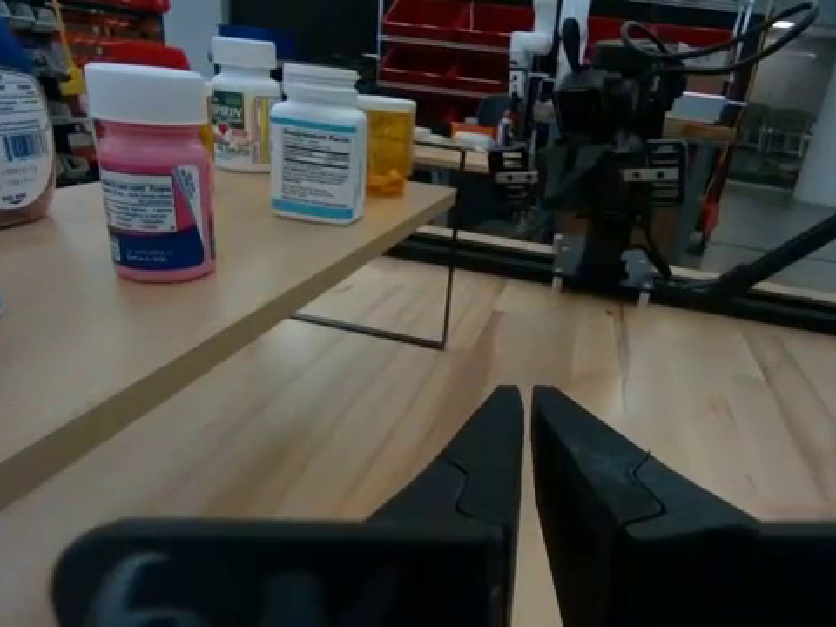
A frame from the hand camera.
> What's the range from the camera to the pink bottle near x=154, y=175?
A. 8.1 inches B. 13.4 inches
A
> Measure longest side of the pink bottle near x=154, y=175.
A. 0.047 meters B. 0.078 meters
B
